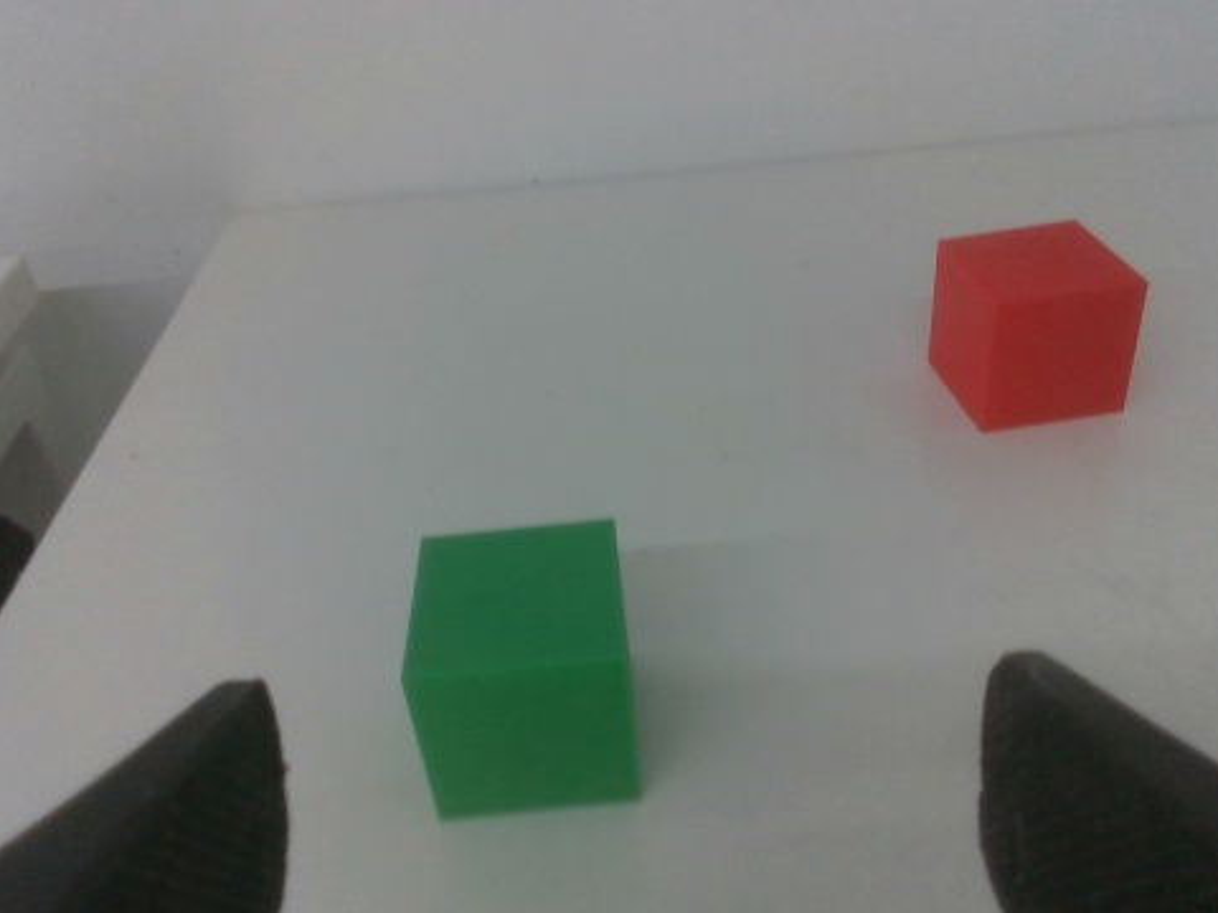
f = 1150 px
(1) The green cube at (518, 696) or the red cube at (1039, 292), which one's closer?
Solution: green cube
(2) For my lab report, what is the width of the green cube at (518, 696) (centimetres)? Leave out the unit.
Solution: 5.0
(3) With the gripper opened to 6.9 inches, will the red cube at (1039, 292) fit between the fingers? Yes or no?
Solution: Yes
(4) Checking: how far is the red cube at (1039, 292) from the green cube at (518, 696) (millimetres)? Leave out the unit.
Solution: 220
